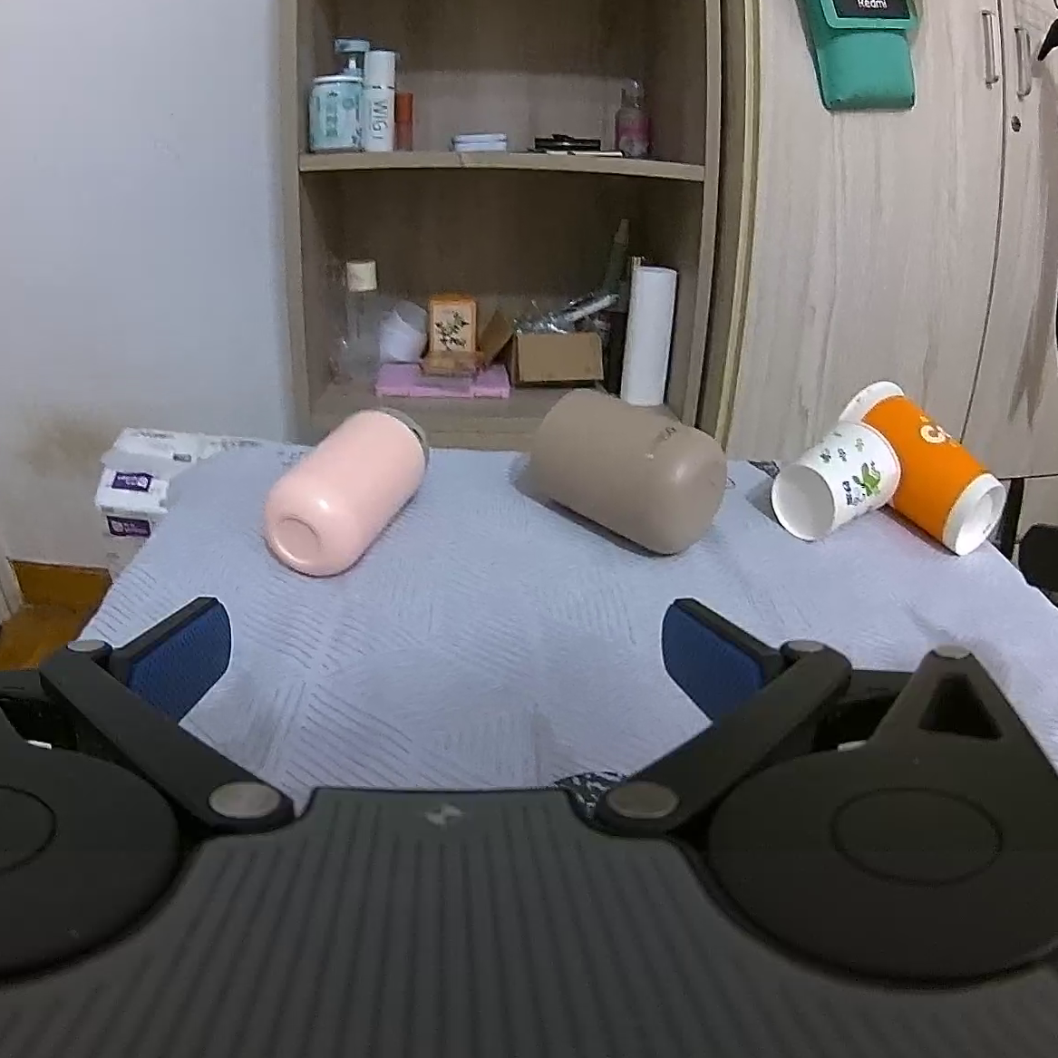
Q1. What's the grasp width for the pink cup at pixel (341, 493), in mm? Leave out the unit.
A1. 60

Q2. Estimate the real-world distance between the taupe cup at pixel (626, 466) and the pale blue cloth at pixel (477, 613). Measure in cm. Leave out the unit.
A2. 11.6

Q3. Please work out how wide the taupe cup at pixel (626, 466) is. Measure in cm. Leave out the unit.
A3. 7.9

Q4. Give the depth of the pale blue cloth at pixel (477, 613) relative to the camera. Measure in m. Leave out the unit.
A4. 0.332

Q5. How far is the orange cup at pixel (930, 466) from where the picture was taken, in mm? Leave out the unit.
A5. 376

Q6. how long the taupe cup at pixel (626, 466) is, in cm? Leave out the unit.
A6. 11.9

